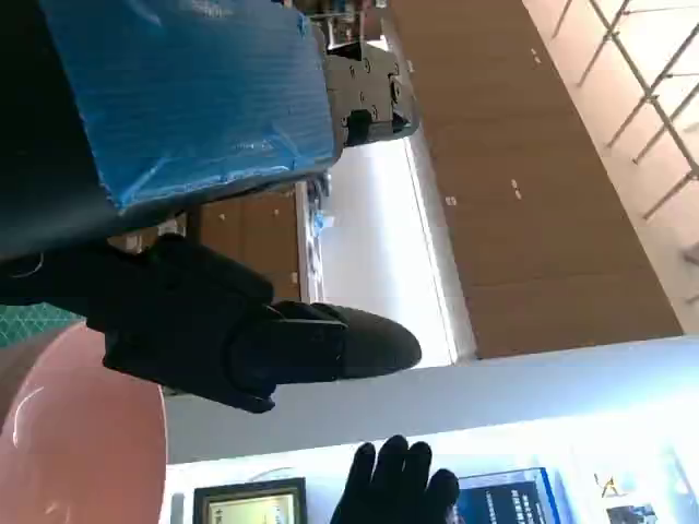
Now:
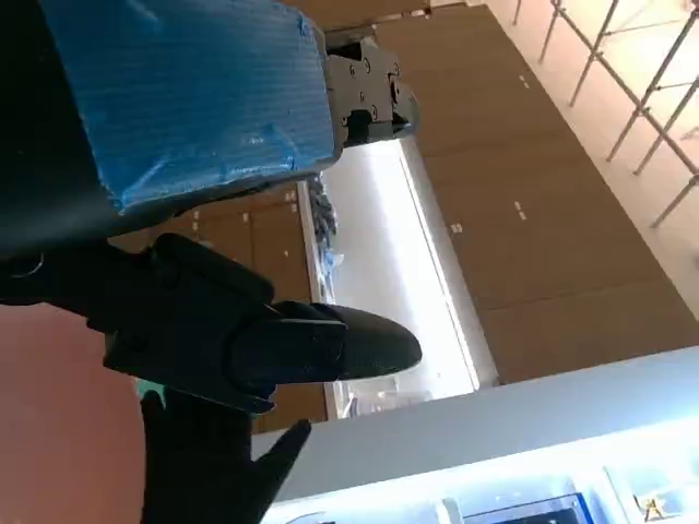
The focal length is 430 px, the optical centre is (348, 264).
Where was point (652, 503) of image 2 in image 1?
[610, 481]
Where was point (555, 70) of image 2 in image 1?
[568, 47]
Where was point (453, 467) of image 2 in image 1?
[422, 436]
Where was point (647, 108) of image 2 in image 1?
[655, 96]
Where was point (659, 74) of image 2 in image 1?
[672, 61]
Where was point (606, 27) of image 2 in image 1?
[626, 6]
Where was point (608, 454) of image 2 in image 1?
[572, 435]
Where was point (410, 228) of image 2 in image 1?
[403, 197]
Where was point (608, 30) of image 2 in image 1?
[628, 9]
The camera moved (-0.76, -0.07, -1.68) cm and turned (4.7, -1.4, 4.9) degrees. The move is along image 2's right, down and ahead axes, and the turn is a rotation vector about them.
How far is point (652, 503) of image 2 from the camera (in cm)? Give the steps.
In image 1: (610, 481)
Lens distortion: small
Without the rotation = (610, 481) rotated by (-4.7, 1.4, -4.9) degrees = (657, 506)
Disparity in x = 657 - 652 = 5 px, too small to triangulate
Depth by eye ≈ 94.6 cm
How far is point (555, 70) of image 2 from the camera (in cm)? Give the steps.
In image 1: (568, 47)
Lens distortion: small
Without the rotation = (568, 47) rotated by (-4.7, 1.4, -4.9) degrees = (555, 70)
Disparity in x = 555 - 555 = 0 px, too small to triangulate
Depth by eye ≈ 299.7 cm
